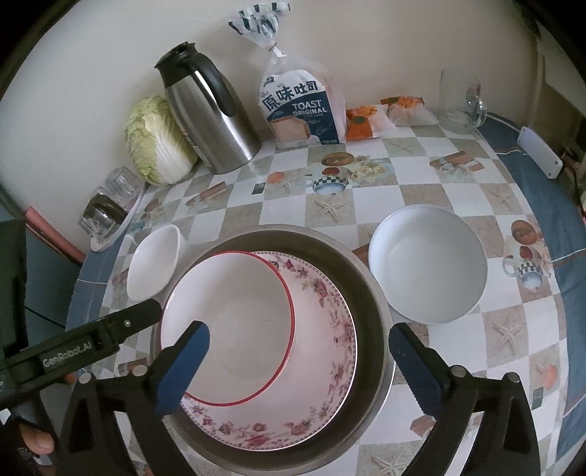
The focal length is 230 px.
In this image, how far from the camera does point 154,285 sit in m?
0.301

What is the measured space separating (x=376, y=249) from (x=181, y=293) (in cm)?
17.5

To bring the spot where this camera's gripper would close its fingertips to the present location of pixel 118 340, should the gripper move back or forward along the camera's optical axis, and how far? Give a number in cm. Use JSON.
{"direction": "back", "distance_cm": 3.3}

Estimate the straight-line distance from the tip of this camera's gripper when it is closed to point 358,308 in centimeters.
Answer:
6.1

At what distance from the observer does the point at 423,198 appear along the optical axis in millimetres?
258

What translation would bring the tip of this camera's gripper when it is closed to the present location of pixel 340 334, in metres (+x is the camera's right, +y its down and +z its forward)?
(0.034, 0.025, 0.044)

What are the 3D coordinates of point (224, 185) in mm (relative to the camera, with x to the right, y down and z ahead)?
(-135, -135, 389)

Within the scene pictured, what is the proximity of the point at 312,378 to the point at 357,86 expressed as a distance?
19.48 inches

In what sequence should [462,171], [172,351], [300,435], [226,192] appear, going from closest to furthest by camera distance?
[172,351] → [300,435] → [462,171] → [226,192]

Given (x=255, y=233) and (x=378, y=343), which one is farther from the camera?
(x=255, y=233)

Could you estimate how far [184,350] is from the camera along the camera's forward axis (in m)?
0.080

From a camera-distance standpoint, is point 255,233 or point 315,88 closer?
point 255,233

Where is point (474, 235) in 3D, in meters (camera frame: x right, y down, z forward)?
(0.166, -0.021, 0.162)

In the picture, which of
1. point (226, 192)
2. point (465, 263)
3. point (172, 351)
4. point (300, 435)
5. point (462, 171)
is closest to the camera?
point (172, 351)

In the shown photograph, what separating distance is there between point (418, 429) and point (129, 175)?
79.2cm

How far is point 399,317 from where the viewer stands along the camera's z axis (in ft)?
0.670

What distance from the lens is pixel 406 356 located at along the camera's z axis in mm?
85

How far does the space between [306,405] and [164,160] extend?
1.588 feet

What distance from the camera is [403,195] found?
0.268 m

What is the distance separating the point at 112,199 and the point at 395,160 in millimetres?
715

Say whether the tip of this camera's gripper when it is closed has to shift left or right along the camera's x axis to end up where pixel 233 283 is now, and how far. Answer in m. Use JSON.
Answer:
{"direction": "left", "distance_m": 0.057}

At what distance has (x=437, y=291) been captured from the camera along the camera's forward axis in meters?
0.180

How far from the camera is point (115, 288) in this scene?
14.02 inches

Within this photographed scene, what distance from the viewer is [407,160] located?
0.297 m

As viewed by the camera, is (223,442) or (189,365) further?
(223,442)

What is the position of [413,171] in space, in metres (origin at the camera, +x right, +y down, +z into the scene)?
(0.172, -0.127, 0.283)

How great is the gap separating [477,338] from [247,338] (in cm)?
22.9
